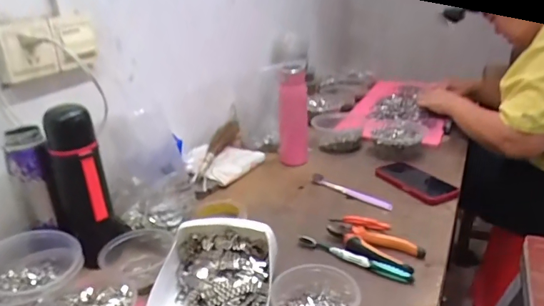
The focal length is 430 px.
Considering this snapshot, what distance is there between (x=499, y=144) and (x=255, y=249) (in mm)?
657

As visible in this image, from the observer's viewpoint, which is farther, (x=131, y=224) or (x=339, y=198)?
(x=339, y=198)

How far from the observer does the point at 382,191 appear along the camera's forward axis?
3.615 ft

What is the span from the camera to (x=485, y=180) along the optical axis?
121.0 cm

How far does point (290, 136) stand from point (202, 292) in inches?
22.02

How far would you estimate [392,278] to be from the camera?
609 millimetres

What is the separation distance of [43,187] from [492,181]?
1.122 metres

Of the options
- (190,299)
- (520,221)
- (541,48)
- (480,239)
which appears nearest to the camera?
(190,299)

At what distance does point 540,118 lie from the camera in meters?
0.942

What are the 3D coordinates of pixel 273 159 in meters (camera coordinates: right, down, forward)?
(0.004, 0.016, 1.032)

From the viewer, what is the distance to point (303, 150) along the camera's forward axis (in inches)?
42.07

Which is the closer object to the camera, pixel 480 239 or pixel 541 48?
pixel 541 48

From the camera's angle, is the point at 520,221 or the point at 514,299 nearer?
the point at 514,299

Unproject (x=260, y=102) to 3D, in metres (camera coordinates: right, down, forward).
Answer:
(-0.028, -0.119, 1.017)

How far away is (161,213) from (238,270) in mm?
204

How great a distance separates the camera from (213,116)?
1257 millimetres

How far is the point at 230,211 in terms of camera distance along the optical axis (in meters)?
0.790

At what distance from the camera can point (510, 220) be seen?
4.373ft

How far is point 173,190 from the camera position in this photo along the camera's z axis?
0.749 metres

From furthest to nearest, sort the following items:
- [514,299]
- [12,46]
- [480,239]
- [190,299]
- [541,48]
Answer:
[480,239] > [541,48] > [514,299] > [12,46] > [190,299]

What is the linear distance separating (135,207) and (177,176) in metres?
0.085

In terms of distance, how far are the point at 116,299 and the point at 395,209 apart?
496 mm

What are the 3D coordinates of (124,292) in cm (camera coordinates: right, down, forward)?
(-17.8, 16.8, 51.9)
